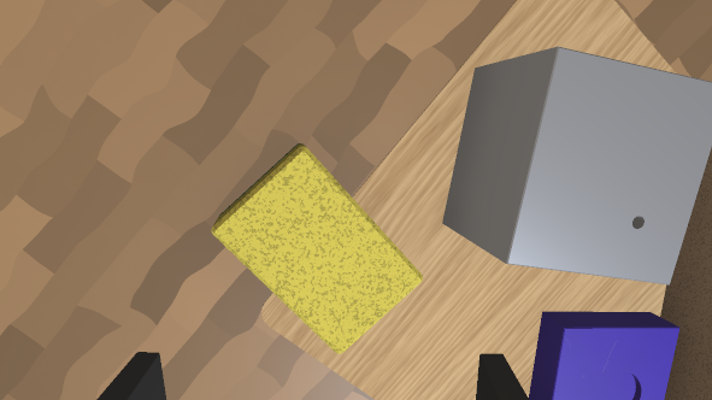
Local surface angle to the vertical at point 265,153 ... 90°
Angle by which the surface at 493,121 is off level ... 90°
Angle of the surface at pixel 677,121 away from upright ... 90°
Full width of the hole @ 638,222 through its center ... 0.5 cm
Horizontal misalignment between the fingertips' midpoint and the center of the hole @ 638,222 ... 13.8 cm
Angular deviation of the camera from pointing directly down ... 14°
